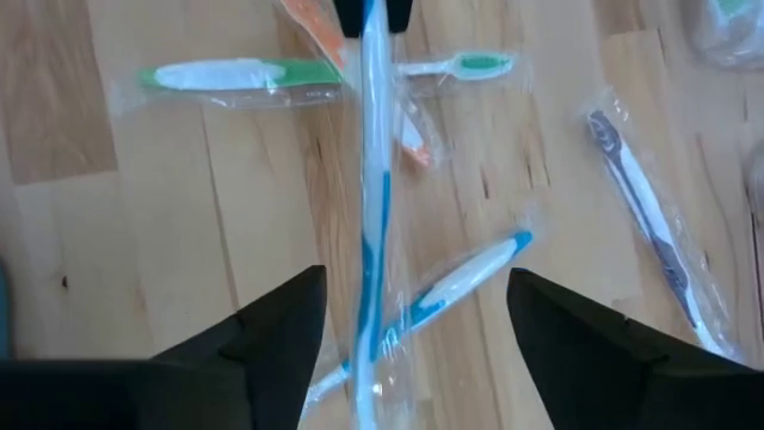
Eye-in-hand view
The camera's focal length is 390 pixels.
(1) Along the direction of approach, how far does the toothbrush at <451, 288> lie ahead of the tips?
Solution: 0.080 metres
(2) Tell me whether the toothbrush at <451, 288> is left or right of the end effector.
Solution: right
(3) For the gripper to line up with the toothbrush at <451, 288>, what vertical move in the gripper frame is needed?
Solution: down 0.050 metres
